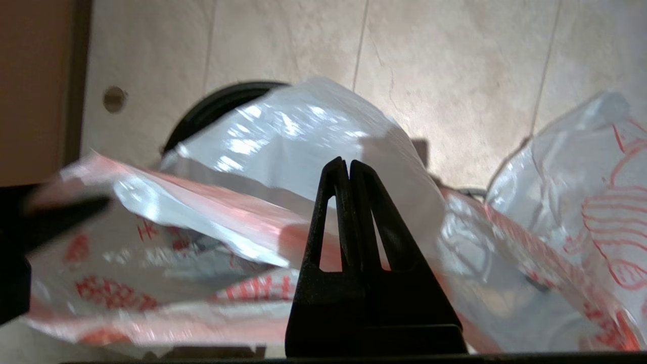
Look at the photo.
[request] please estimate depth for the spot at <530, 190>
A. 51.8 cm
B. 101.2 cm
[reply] A
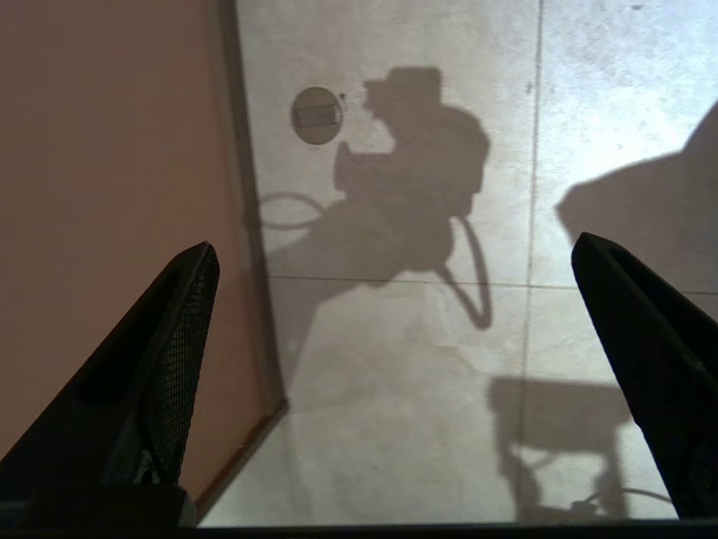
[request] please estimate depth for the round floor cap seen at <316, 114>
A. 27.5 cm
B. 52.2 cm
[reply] B
